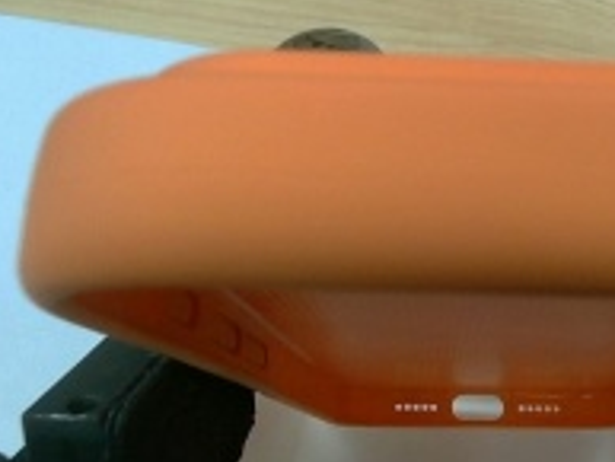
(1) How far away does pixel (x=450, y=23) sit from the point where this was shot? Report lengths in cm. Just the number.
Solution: 28.7
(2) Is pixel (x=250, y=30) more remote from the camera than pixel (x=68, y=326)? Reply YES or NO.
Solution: YES
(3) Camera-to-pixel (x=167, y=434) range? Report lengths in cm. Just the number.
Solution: 8.0
